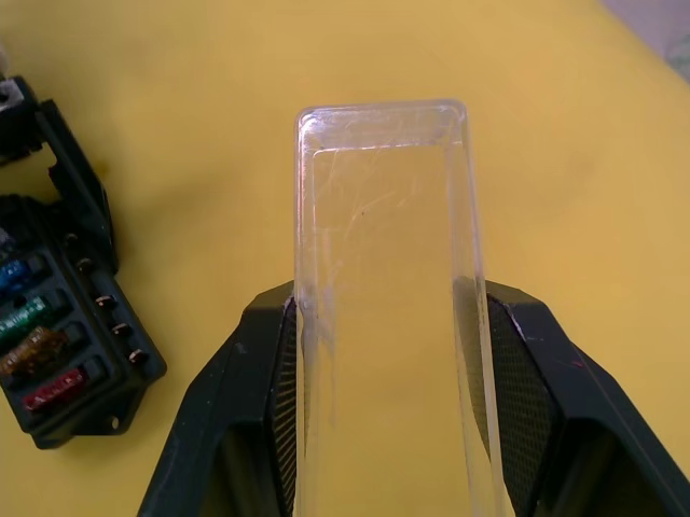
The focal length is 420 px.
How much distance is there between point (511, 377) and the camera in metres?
0.071

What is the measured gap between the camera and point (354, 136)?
0.329 feet

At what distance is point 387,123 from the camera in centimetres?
10.3

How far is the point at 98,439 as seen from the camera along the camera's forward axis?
15.7 cm

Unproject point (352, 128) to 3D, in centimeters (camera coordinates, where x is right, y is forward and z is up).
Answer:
(0.2, 10.2, 3.1)

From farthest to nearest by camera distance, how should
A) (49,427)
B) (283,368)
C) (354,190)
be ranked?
1. (49,427)
2. (354,190)
3. (283,368)

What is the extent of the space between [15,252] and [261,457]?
6.11 inches

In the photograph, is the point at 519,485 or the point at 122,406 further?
the point at 122,406

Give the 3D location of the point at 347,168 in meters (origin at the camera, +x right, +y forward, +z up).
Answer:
(0.001, 0.105, 0.022)

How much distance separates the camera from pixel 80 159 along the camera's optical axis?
176 millimetres

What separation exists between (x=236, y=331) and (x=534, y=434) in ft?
0.166

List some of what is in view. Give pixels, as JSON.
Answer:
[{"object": "clear cover", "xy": [383, 290]}]

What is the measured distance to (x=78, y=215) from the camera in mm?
174

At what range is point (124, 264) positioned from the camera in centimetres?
18.3

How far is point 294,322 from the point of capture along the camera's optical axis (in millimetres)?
82

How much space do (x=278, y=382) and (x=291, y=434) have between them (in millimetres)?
13

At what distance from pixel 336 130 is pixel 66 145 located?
0.135 metres
